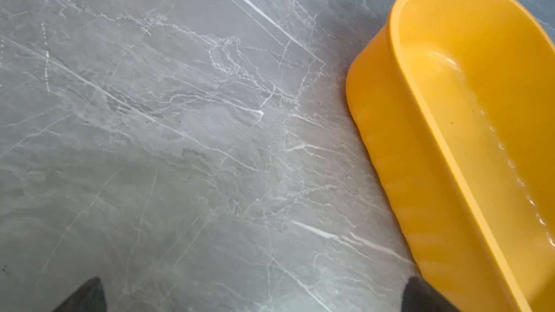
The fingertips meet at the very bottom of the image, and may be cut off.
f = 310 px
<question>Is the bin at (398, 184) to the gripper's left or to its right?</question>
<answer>right</answer>
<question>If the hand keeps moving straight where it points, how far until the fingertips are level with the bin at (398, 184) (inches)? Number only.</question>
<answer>3.7</answer>
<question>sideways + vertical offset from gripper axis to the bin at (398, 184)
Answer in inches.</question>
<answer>3.5 right / 1.2 down</answer>
